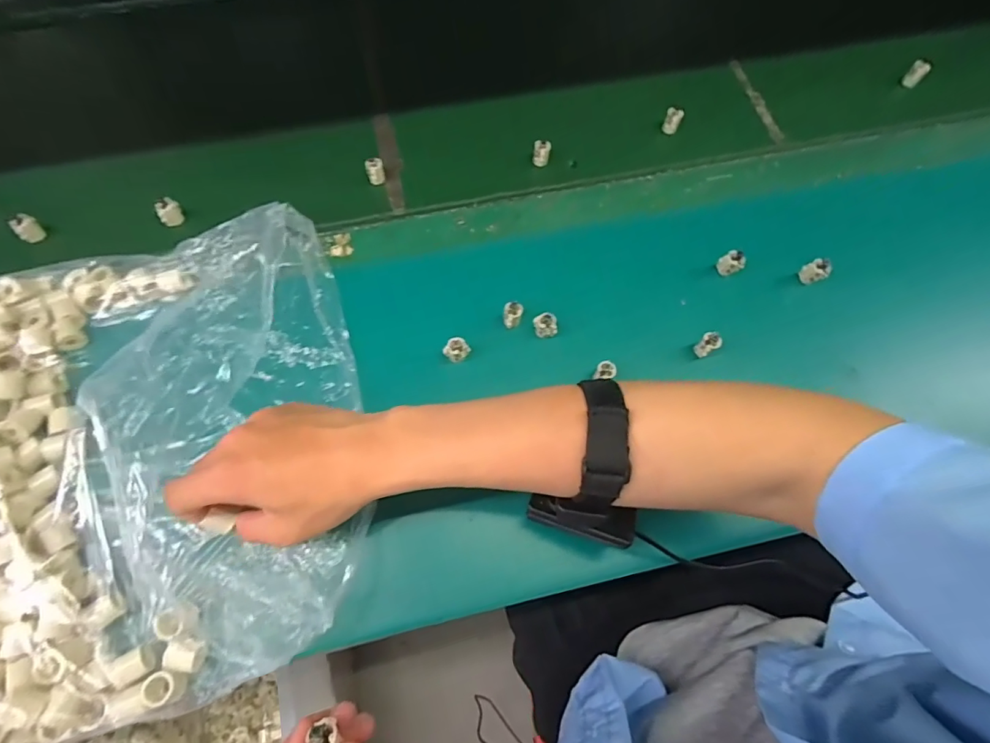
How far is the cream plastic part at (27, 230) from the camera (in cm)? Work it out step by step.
Endpoints: (16, 214), (39, 242)
Real size ≈ 3.3 cm
Size in pixels = √((39 - 16)² + (242 - 214)²) = 36 px
Focal length ≈ 480 px
Depth = focal length · real size / size in pixels = 480 · 3.3 / 36 = 44.0 cm
